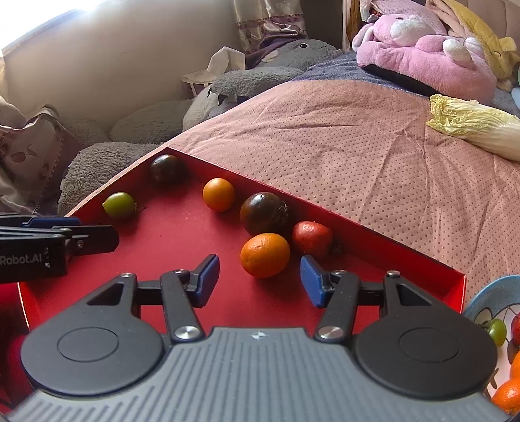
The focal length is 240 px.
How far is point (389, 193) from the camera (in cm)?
23.0
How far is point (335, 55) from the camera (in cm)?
103.5
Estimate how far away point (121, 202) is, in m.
0.220
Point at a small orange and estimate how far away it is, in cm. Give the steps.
Position in the image: (266, 254)
Opposite edges: (242, 266), (288, 243)
Size in pixels = √((288 − 242)² + (266 − 243)²) = 51 px
Physical size ≈ 3.6 cm
Depth = focal length × physical size / size in pixels = 240 × 3.6 / 51 = 16.9 cm
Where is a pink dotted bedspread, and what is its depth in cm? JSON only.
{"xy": [354, 148], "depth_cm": 29.0}
